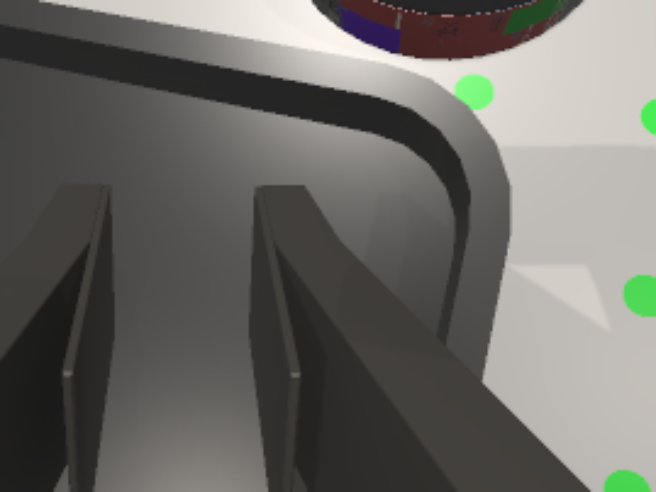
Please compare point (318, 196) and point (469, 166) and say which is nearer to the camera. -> point (469, 166)
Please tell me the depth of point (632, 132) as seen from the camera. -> 212 mm
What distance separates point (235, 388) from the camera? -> 201 mm
